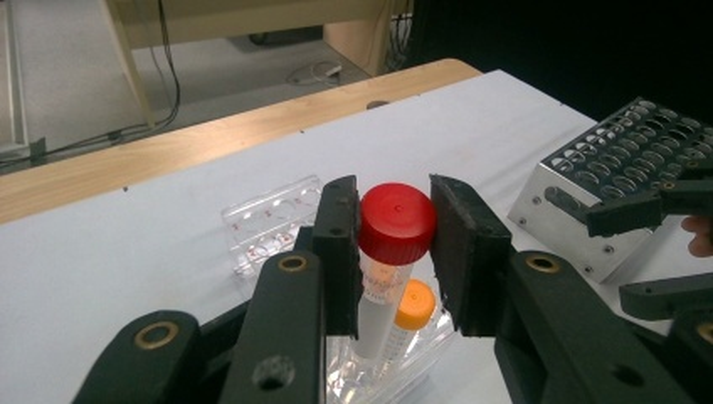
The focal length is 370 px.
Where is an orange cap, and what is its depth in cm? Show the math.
Position in the image: (417, 307)
Edge pixels: (409, 329), (424, 284)
Span in pixels = √((424 - 409)² + (329 - 284)²) = 47 px
Real span ≈ 2.1 cm
Distance = focal length × real span / span in pixels = 370 × 2.1 / 47 = 16.5 cm
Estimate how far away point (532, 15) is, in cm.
102.6
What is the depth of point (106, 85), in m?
1.780
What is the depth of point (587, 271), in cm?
33.1
